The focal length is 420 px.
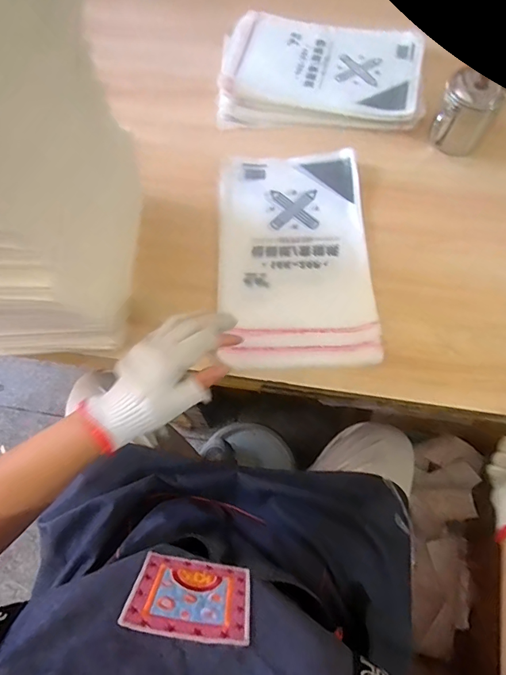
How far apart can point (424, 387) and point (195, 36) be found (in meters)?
0.755

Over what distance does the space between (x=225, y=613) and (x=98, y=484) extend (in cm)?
35.0

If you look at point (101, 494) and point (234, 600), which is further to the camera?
point (101, 494)

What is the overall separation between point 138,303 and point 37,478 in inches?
10.74

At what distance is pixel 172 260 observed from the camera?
60.8cm

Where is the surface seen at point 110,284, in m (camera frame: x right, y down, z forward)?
(-0.160, -0.060, 0.471)

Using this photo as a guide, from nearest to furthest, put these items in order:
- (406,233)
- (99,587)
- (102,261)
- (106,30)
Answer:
1. (99,587)
2. (102,261)
3. (406,233)
4. (106,30)

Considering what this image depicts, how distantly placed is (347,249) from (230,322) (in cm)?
24.7

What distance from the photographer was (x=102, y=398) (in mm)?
409

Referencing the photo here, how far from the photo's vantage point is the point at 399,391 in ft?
1.714

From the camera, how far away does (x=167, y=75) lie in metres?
0.733

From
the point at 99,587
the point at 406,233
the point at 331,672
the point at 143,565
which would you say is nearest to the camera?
the point at 331,672

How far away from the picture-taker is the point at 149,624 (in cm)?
26.1

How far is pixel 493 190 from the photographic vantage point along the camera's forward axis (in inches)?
26.02

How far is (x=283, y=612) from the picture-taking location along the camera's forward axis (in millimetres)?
290

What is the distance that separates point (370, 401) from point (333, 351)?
7.8cm

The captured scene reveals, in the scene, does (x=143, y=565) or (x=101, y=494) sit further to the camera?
(x=101, y=494)

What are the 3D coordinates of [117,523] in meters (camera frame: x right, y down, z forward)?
(-0.169, 0.231, 0.524)

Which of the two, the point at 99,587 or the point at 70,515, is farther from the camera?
the point at 70,515

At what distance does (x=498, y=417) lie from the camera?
0.502 m

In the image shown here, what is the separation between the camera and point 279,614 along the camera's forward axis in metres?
0.287

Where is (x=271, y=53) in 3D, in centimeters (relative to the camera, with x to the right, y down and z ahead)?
(3.2, -48.7, 72.0)
